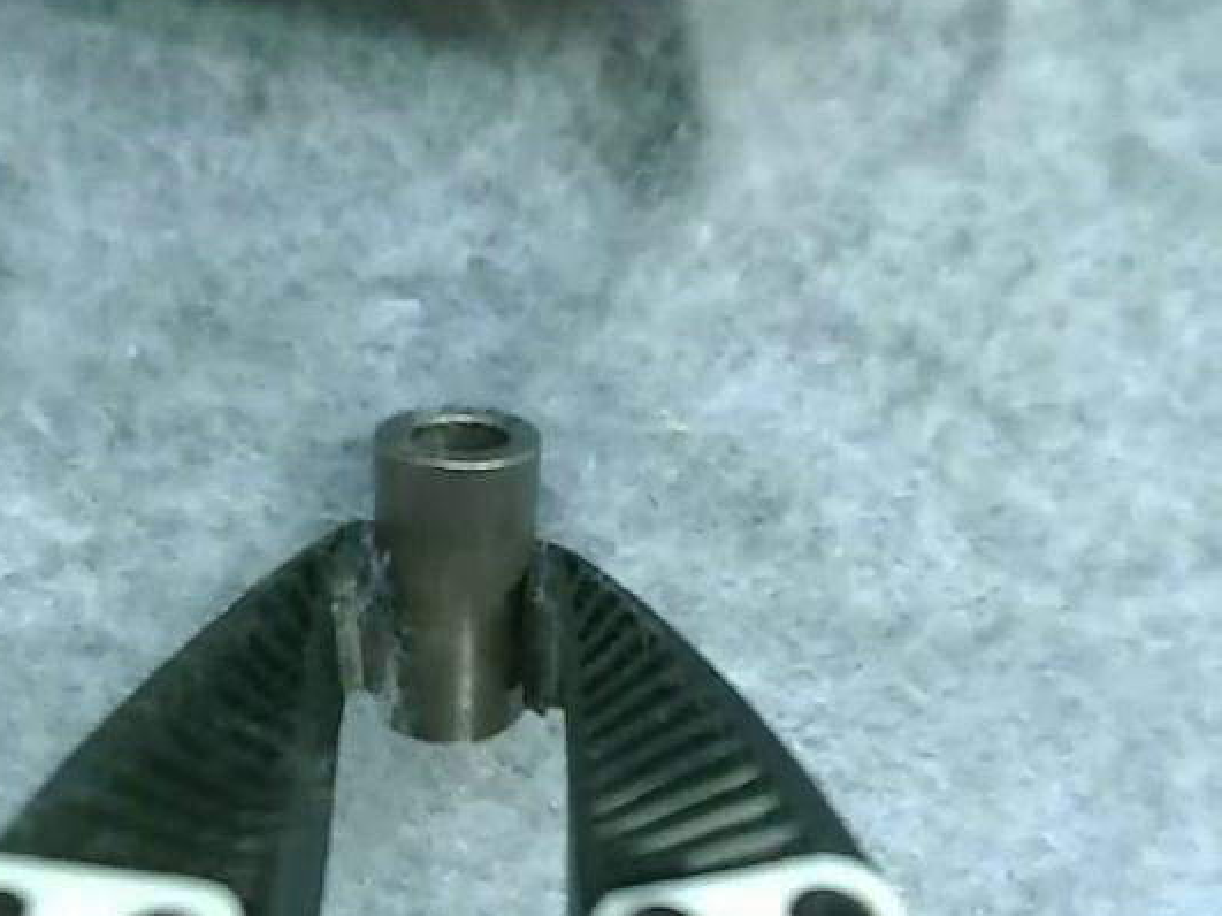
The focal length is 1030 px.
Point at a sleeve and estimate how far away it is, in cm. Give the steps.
Position in the image: (452, 569)
Endpoints: (447, 408), (447, 739)
Span in pixels = 739 − 408 = 331 px
True span ≈ 3.7 cm
Distance from the camera = focal length × true span ÷ span in pixels = 1030 × 3.7 ÷ 331 = 11.5 cm
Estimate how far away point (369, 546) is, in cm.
11.5
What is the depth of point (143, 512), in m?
0.125
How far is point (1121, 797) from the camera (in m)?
0.134
